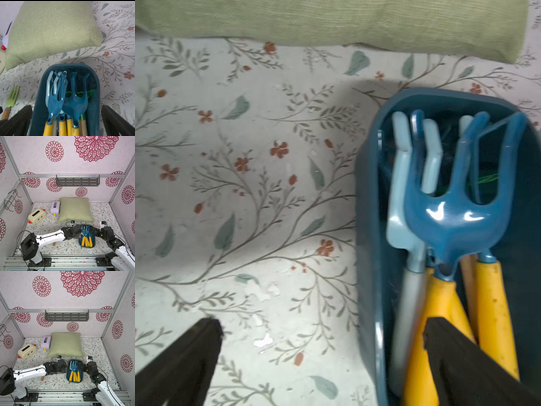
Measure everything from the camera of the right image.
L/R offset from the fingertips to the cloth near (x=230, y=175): 8.3 centimeters to the left
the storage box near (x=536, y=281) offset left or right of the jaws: 18.5 centimeters to the right
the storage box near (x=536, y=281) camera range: 20.1 centimeters
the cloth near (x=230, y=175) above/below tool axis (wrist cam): 1.8 centimeters up
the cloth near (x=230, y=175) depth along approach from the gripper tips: 12.1 centimeters
